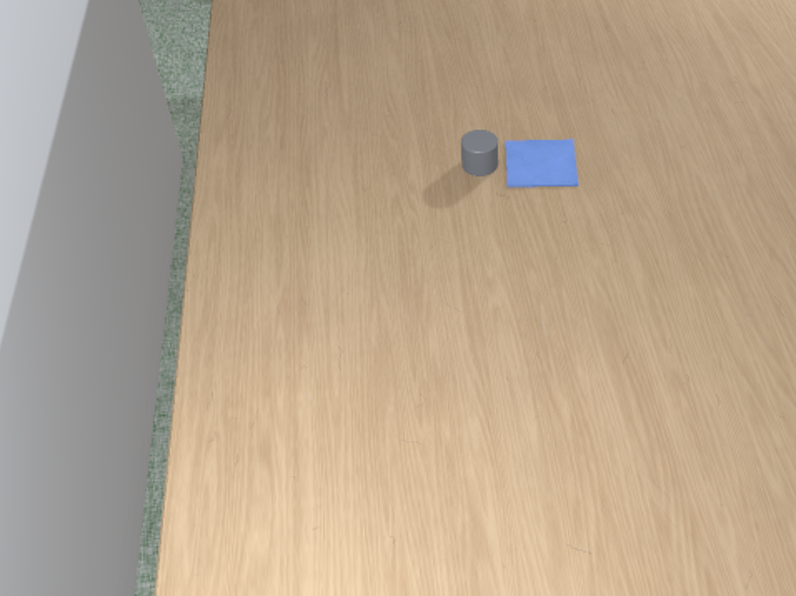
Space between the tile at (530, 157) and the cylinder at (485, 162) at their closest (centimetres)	0.8 centimeters
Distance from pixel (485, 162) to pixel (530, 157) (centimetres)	5.0 centimeters
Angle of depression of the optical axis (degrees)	47 deg
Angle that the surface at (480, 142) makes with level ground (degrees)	1 deg
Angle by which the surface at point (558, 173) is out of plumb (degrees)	90 deg
